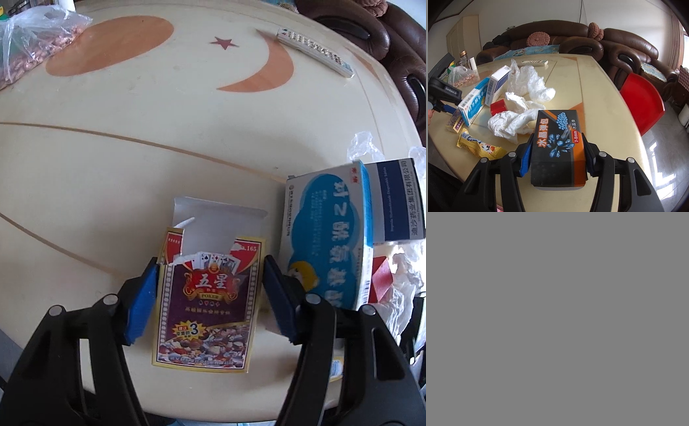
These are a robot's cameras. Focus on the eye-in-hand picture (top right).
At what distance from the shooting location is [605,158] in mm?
68

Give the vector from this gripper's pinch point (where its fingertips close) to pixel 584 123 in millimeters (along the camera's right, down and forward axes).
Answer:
(47, -14, 40)

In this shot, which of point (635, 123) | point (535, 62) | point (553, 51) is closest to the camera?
point (635, 123)

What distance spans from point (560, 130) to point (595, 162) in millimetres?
50

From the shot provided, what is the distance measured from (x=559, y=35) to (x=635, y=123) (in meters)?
1.69

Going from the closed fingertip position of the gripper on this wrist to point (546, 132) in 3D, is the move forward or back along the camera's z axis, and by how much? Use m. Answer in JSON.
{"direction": "back", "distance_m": 0.025}

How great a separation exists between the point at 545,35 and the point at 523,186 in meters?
1.69

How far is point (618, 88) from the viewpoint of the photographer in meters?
1.14

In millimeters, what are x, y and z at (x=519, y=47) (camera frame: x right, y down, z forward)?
(-640, -1062, 1373)

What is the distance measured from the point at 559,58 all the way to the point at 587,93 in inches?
14.56

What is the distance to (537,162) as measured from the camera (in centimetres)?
8.1

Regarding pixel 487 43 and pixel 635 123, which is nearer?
pixel 635 123

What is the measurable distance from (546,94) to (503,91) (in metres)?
0.16

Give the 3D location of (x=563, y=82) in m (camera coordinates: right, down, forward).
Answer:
(0.018, -0.079, 0.282)

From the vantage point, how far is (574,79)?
29.9cm

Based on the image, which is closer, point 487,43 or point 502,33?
point 487,43

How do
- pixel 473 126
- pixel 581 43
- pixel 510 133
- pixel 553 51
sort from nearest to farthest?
pixel 510 133
pixel 473 126
pixel 581 43
pixel 553 51

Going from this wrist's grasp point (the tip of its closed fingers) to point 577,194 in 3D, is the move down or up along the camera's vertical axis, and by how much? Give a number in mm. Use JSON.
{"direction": "down", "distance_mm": 63}

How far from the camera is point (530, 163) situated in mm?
82

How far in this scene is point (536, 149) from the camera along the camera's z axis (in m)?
0.09

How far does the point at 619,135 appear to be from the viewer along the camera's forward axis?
144mm

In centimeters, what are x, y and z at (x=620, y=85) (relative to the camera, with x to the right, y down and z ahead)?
(82.6, -32.1, 110.3)

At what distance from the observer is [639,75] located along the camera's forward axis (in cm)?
89.4

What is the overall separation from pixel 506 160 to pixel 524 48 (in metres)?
1.43

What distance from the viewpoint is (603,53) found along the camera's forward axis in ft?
2.94

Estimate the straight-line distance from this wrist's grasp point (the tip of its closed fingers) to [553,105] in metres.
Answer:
0.09

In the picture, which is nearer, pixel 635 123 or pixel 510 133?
pixel 510 133
